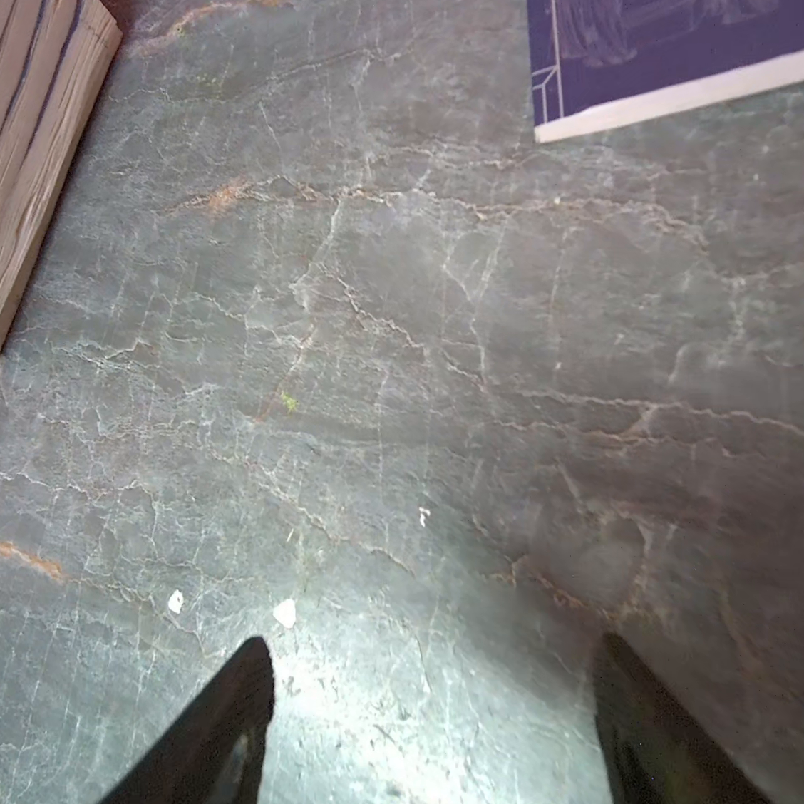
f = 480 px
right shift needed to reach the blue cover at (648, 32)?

Yep.

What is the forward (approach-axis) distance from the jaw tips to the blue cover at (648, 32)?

13.2 centimetres.

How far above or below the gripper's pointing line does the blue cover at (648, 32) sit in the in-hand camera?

Up by 11.8 centimetres.

